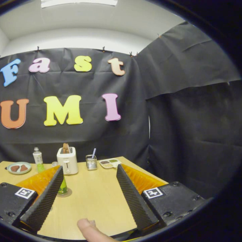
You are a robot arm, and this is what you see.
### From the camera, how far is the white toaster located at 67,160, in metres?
0.529

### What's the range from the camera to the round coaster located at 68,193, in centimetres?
31.5

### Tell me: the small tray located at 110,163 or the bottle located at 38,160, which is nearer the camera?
bottle

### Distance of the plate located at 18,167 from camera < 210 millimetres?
nope

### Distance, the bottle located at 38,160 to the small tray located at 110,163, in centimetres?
51.0

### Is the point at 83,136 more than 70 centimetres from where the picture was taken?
yep

